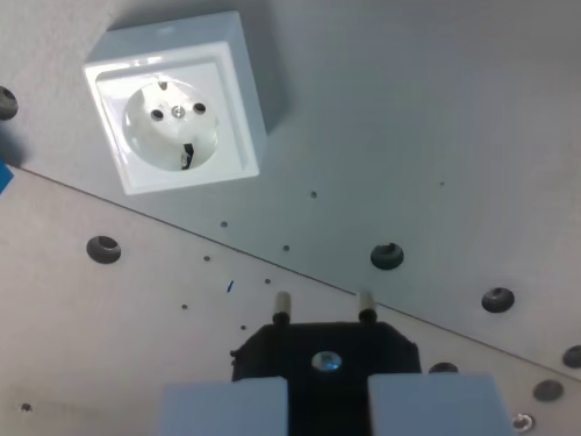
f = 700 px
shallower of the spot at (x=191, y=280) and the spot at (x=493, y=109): spot at (x=493, y=109)
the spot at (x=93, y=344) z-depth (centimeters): 41.9
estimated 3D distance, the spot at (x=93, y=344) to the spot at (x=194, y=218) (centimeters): 10.7
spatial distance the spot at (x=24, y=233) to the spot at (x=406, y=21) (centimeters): 22.5
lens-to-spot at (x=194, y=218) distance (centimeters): 37.4
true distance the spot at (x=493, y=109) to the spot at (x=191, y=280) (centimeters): 18.4
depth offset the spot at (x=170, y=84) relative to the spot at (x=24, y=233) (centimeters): -8.7
